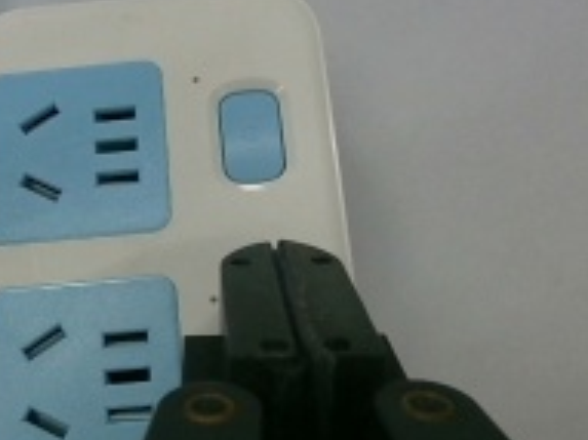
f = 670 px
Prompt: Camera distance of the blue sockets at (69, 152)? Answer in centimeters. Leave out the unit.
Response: 12.1

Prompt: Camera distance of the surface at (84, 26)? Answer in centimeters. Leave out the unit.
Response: 12.9

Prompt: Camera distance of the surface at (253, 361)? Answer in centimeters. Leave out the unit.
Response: 7.4

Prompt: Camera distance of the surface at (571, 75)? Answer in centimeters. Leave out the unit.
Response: 16.7

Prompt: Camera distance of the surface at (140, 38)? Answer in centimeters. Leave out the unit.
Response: 12.9

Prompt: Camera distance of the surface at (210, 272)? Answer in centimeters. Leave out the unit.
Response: 11.7

